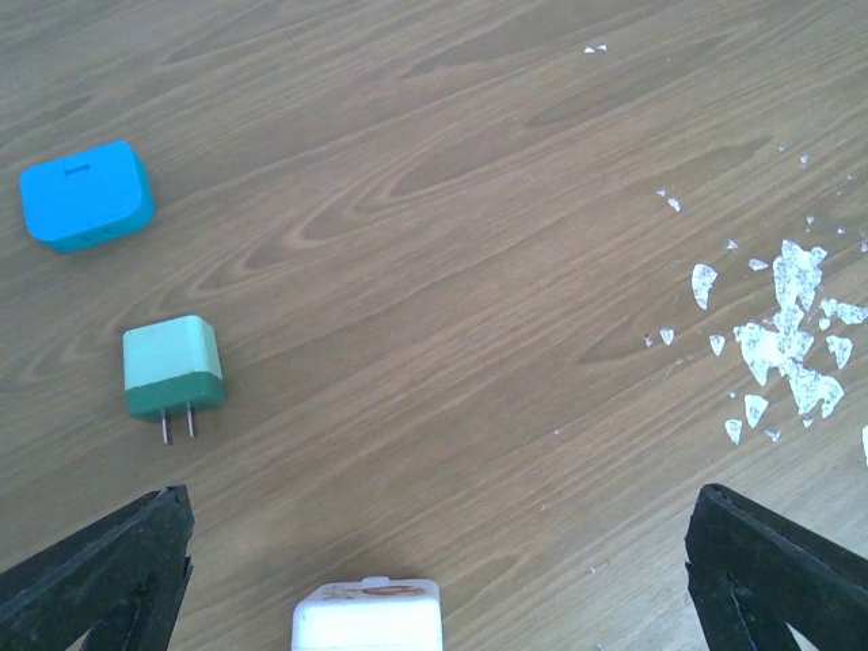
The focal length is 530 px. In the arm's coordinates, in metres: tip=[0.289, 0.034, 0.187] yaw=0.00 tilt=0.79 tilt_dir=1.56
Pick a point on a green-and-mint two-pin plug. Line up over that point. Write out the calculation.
Green-and-mint two-pin plug: at (172, 376)
Where the gripper would land: (434, 520)
Error right in the image: about -0.126 m
Error up in the image: about 0.066 m
Image right, in the arm's axes = (cos(yaw), sin(yaw)) = (cos(0.00), sin(0.00)) = (1.000, 0.000)
Image up, in the arm's axes = (-sin(yaw), cos(yaw)) = (0.000, 1.000)
Move = error right * image right + error up * image up = -0.126 * (1.000, 0.000) + 0.066 * (0.000, 1.000) = (-0.126, 0.066) m
Target = tip + move = (0.289, 0.034) + (-0.126, 0.066) = (0.163, 0.100) m
Distance to move = sqrt((-0.126)^2 + 0.066^2) = 0.142 m
Lined up before moving (within 0.02 m)? 0.142 >= 0.02, so no
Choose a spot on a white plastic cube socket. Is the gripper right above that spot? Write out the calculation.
White plastic cube socket: at (377, 613)
Where the gripper would land: (434, 520)
Error right in the image: about -0.022 m
Error up in the image: about -0.033 m
Image right, in the arm's axes = (cos(yaw), sin(yaw)) = (cos(0.00), sin(0.00)) = (1.000, 0.000)
Image up, in the arm's axes = (-sin(yaw), cos(yaw)) = (0.000, 1.000)
Move = error right * image right + error up * image up = -0.022 * (1.000, 0.000) + (-0.033) * (0.000, 1.000) = (-0.022, -0.033) m
Target = tip + move = (0.289, 0.034) + (-0.022, -0.033) = (0.267, 0.001) m
Distance to move = sqrt((-0.022)^2 + (-0.033)^2) = 0.040 m
Lined up (within 0.02 m)? 0.040 >= 0.02, so no
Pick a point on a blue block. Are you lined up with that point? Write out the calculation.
Blue block: at (86, 200)
Where the gripper would land: (434, 520)
Error right in the image: about -0.195 m
Error up in the image: about 0.172 m
Image right, in the arm's axes = (cos(yaw), sin(yaw)) = (cos(0.00), sin(0.00)) = (1.000, 0.000)
Image up, in the arm's axes = (-sin(yaw), cos(yaw)) = (0.000, 1.000)
Move = error right * image right + error up * image up = -0.195 * (1.000, 0.000) + 0.172 * (0.000, 1.000) = (-0.195, 0.172) m
Target = tip + move = (0.289, 0.034) + (-0.195, 0.172) = (0.094, 0.206) m
Distance to move = sqrt((-0.195)^2 + 0.172^2) = 0.260 m
Lined up (within 0.02 m)? 0.260 >= 0.02, so no
